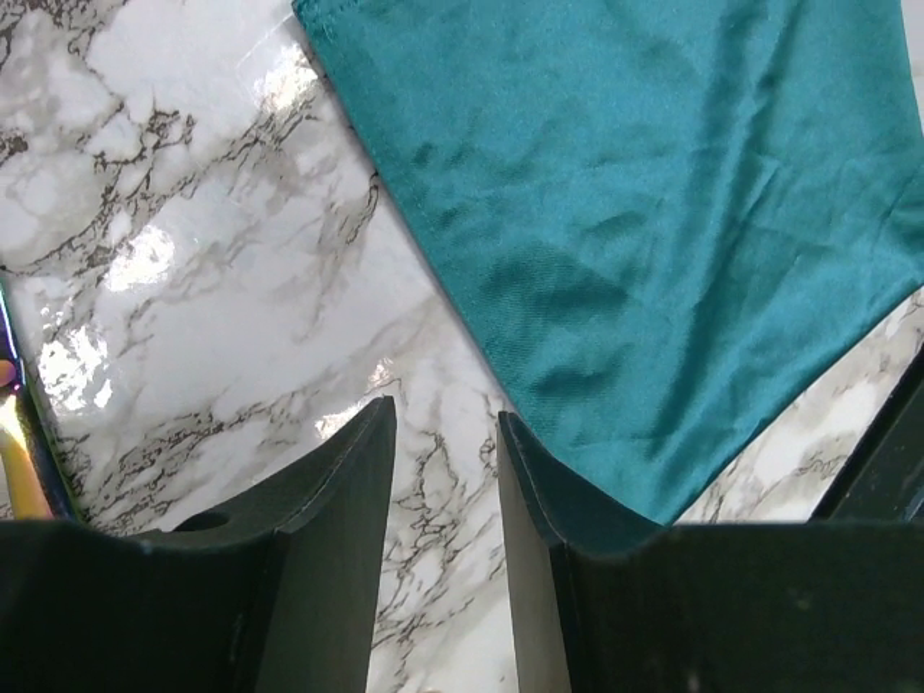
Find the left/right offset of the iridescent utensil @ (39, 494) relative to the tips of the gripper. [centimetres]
Around 11.7 centimetres to the left.
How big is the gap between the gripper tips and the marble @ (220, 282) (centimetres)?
Around 8.4 centimetres, I'd say.
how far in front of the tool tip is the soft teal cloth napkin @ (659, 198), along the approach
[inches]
That'd be 4.5 inches.
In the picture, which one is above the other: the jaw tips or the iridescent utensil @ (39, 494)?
In the picture, the jaw tips are above the iridescent utensil @ (39, 494).
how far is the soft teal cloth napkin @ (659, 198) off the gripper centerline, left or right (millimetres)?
From here, 85 millimetres to the right.
